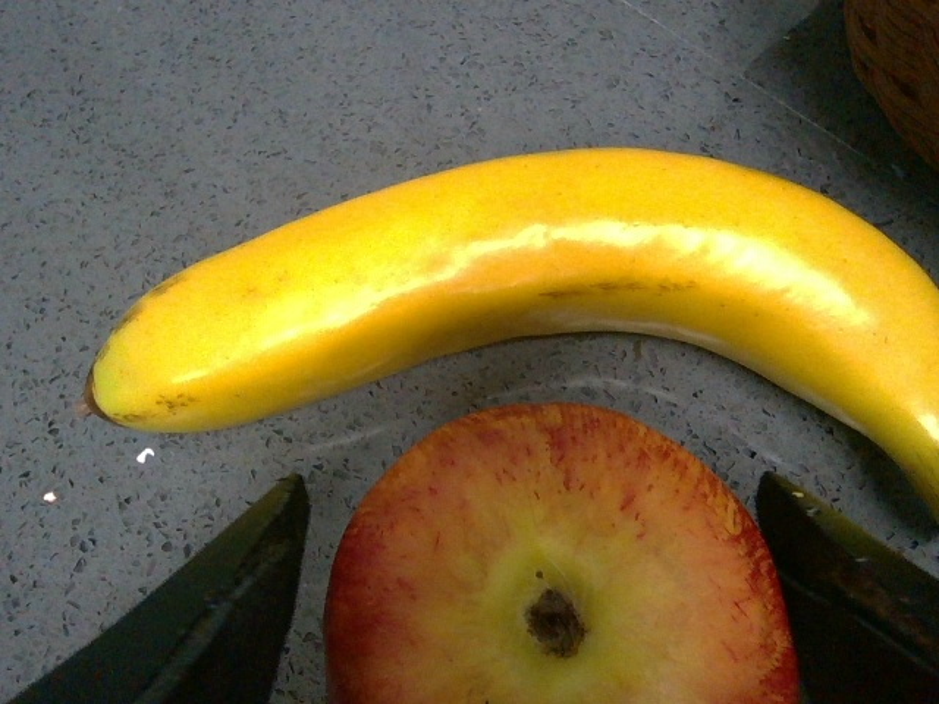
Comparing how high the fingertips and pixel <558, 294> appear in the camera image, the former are lower.
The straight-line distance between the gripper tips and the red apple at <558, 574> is 3 cm.
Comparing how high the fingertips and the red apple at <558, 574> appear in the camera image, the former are higher.
